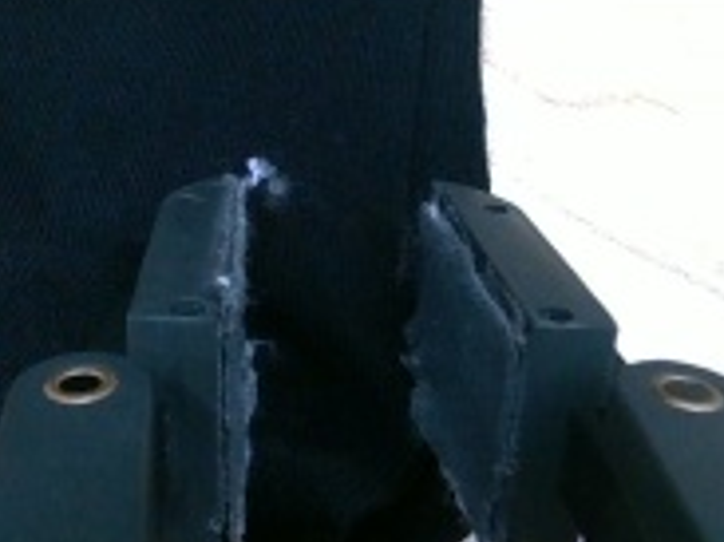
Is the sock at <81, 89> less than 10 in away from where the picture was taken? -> yes
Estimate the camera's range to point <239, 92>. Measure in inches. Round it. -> It's about 4 in away.
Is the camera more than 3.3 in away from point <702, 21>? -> yes
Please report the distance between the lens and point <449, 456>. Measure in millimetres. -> Approximately 86 mm.
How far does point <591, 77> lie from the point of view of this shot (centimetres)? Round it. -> 13 cm, roughly.
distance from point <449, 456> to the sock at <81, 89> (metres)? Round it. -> Close to 0.07 m.
